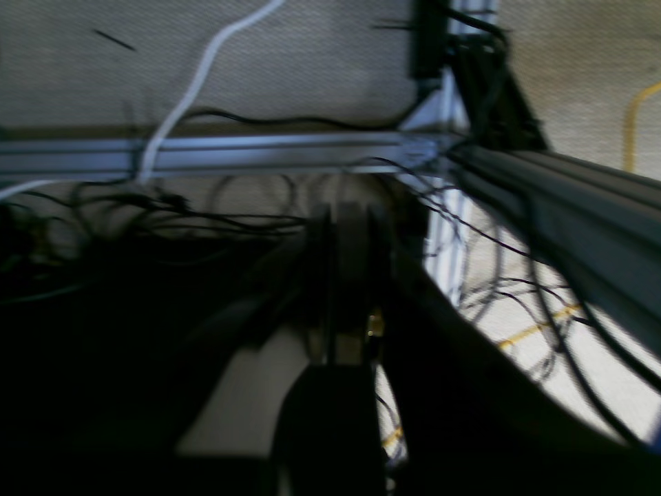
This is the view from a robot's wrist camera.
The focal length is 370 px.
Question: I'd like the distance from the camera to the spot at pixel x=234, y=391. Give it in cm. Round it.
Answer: About 7cm.

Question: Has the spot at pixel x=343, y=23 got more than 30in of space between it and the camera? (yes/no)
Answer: No.

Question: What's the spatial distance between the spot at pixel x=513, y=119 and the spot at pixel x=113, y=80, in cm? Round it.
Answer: approx 57cm

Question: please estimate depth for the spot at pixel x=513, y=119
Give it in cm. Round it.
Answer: Somewhere near 37cm.

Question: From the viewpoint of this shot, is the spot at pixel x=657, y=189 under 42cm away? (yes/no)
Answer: Yes.

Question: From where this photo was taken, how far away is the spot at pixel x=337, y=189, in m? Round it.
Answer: That's 0.63m.

